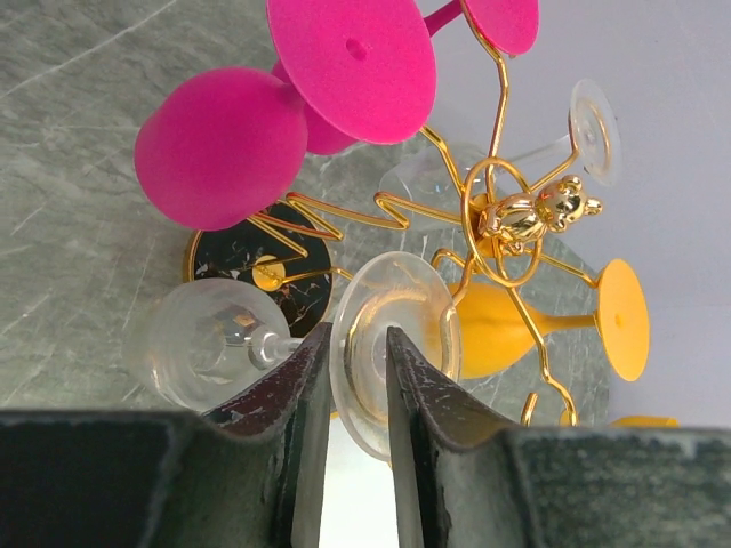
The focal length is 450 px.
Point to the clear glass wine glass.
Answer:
[386,299]

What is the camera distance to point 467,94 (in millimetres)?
572

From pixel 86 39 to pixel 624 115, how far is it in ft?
1.87

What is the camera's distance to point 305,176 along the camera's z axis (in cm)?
50.2

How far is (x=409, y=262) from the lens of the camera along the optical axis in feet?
0.54

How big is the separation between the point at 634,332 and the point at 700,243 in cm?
58.9

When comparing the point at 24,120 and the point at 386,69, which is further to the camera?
the point at 24,120

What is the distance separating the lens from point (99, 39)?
382 millimetres

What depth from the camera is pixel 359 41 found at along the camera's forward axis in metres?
0.16

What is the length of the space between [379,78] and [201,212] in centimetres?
13.3

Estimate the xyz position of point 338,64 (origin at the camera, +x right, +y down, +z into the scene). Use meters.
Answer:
(-0.009, -0.073, 0.153)

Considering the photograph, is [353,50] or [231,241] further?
[231,241]

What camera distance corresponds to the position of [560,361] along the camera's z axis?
2.654ft

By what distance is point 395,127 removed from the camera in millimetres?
165

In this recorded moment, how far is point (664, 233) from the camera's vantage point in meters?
0.73

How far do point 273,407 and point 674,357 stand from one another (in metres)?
1.05

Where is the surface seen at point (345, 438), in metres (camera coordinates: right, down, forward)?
(-0.019, 0.163, 0.450)

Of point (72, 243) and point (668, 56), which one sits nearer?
point (72, 243)
